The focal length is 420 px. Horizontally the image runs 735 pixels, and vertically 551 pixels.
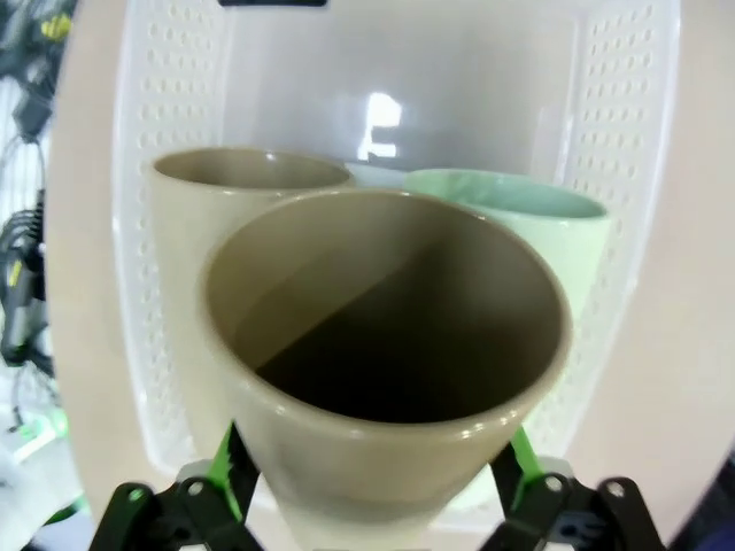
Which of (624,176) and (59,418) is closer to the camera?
(624,176)

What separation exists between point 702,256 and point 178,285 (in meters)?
0.30

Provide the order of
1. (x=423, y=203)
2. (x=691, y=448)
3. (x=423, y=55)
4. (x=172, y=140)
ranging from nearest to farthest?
(x=423, y=203) < (x=172, y=140) < (x=423, y=55) < (x=691, y=448)

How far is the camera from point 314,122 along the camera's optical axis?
0.22 m

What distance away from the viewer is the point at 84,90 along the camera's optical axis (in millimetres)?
220

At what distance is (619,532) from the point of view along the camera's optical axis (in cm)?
7.3

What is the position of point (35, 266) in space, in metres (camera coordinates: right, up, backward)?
(-0.400, 0.029, -0.384)

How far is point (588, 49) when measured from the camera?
180mm

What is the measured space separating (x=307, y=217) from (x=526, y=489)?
0.320 ft

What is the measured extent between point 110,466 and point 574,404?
0.38m

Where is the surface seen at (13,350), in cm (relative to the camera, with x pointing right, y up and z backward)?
(-49.0, -8.2, -41.7)

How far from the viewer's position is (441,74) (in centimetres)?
20.2

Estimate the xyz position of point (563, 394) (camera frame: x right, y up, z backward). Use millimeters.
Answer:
(87, -47, -170)

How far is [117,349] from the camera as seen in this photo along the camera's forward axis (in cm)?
27.2

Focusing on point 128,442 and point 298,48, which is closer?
point 298,48

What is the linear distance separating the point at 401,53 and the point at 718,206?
223 mm

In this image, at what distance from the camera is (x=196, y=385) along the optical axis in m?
0.17

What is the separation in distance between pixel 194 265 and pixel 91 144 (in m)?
0.19

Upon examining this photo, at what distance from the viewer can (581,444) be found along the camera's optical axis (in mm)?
254

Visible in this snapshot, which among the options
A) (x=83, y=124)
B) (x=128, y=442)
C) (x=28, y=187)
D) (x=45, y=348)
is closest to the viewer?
(x=83, y=124)

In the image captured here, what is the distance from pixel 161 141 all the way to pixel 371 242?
4.48 inches

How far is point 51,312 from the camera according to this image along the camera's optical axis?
0.892ft

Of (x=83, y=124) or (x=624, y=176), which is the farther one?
(x=83, y=124)
